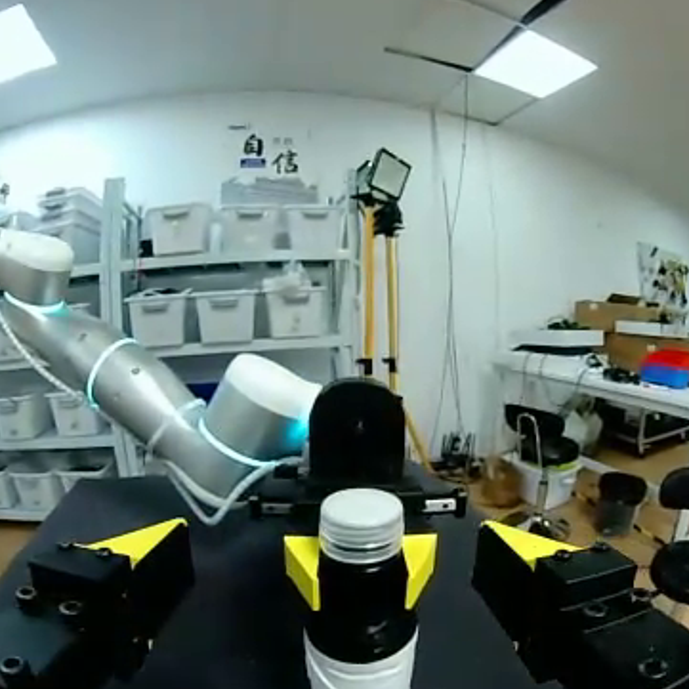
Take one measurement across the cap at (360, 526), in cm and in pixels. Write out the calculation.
Actual size ≈ 3.9 cm
Opposite edges: (319, 526), (403, 526)
Size in the image = 403 - 319 = 84 px
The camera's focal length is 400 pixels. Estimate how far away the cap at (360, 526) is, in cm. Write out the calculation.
Distance = focal length * actual size / size in the image = 400 * 3.9 / 84 = 18.6 cm
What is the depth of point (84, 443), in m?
1.67
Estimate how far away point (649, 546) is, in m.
1.37
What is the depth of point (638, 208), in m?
2.74
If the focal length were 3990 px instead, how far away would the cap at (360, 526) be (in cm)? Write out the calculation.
Distance = focal length * actual size / size in the image = 3990 * 3.9 / 84 = 185.2 cm
